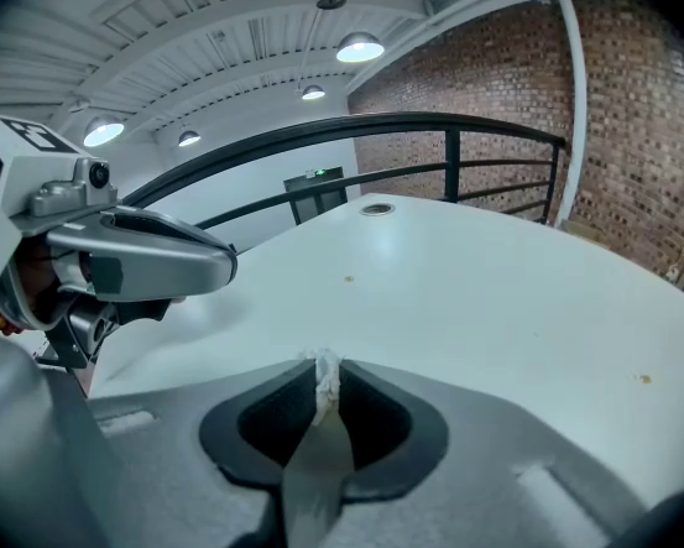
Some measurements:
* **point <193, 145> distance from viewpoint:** 364 centimetres
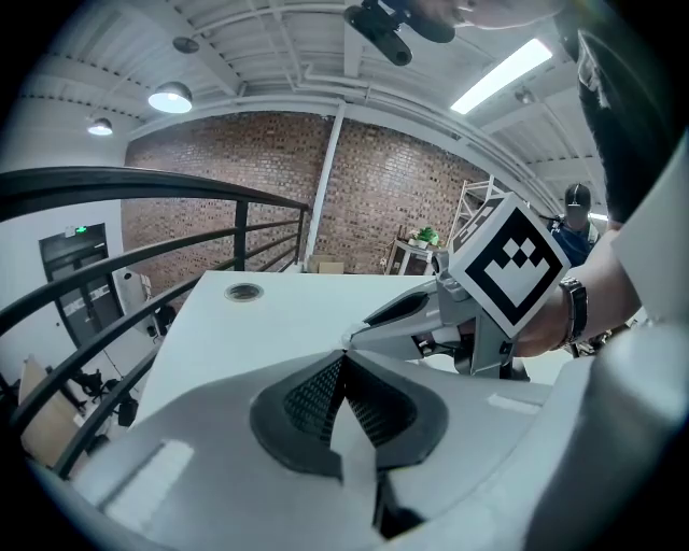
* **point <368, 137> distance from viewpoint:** 199 centimetres
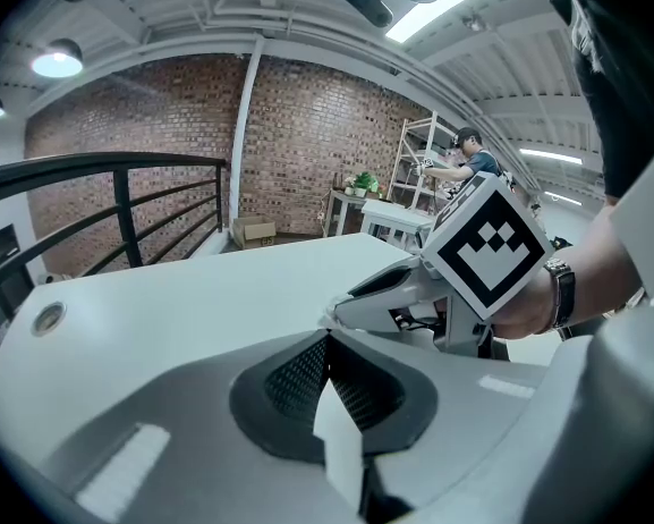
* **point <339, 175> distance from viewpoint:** 219 centimetres
